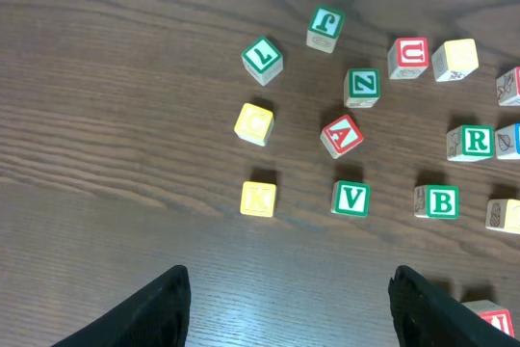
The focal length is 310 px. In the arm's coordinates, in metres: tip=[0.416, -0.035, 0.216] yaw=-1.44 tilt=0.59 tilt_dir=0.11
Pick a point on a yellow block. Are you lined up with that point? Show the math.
Yellow block: at (258, 192)
Going straight down, the gripper lands at: (283, 237)
Error right in the image ≈ -0.024 m
Error up in the image ≈ 0.042 m
Image right, in the arm's axes = (cos(yaw), sin(yaw)) = (cos(-1.44), sin(-1.44)) = (0.130, -0.991)
Image up, in the arm's axes = (-sin(yaw), cos(yaw)) = (0.991, 0.130)
Move = error right × image right + error up × image up = -0.024 × (0.130, -0.991) + 0.042 × (0.991, 0.130) = (0.039, 0.029) m
New position = tip + move = (0.416, -0.035) + (0.039, 0.029) = (0.455, -0.006) m
Distance to move = √(0.039² + 0.029²) = 0.049 m
Lined up (within 0.02 m)? 0.049 ≥ 0.02, so no
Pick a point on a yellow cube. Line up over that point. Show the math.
Yellow cube: at (256, 120)
Going straight down, the gripper lands at: (283, 237)
Error right in the image ≈ -0.027 m
Error up in the image ≈ 0.110 m
Image right, in the arm's axes = (cos(yaw), sin(yaw)) = (cos(-1.44), sin(-1.44)) = (0.130, -0.991)
Image up, in the arm's axes = (-sin(yaw), cos(yaw)) = (0.991, 0.130)
Move = error right × image right + error up × image up = -0.027 × (0.130, -0.991) + 0.110 × (0.991, 0.130) = (0.105, 0.041) m
New position = tip + move = (0.416, -0.035) + (0.105, 0.041) = (0.521, 0.006) m
Distance to move = √(0.105² + 0.041²) = 0.113 m
Lined up before moving (within 0.02 m)? 0.113 ≥ 0.02, so no
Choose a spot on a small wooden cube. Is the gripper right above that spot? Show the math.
Small wooden cube: at (455, 57)
Going straight down, the gripper lands at: (283, 237)
Error right in the image ≈ 0.165 m
Error up in the image ≈ 0.175 m
Image right, in the arm's axes = (cos(yaw), sin(yaw)) = (cos(-1.44), sin(-1.44)) = (0.130, -0.991)
Image up, in the arm's axes = (-sin(yaw), cos(yaw)) = (0.991, 0.130)
Move = error right × image right + error up × image up = 0.165 × (0.130, -0.991) + 0.175 × (0.991, 0.130) = (0.195, -0.141) m
New position = tip + move = (0.416, -0.035) + (0.195, -0.141) = (0.611, -0.176) m
Distance to move = √(0.195² + (-0.141)²) = 0.241 m
Lined up (within 0.02 m)? 0.241 ≥ 0.02, so no
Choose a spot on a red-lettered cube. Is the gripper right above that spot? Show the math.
Red-lettered cube: at (341, 136)
Going straight down, the gripper lands at: (283, 237)
Error right in the image ≈ 0.053 m
Error up in the image ≈ 0.096 m
Image right, in the arm's axes = (cos(yaw), sin(yaw)) = (cos(-1.44), sin(-1.44)) = (0.130, -0.991)
Image up, in the arm's axes = (-sin(yaw), cos(yaw)) = (0.991, 0.130)
Move = error right × image right + error up × image up = 0.053 × (0.130, -0.991) + 0.096 × (0.991, 0.130) = (0.102, -0.040) m
New position = tip + move = (0.416, -0.035) + (0.102, -0.040) = (0.518, -0.075) m
Distance to move = √(0.102² + (-0.040)²) = 0.110 m
Lined up (within 0.02 m)? 0.110 ≥ 0.02, so no
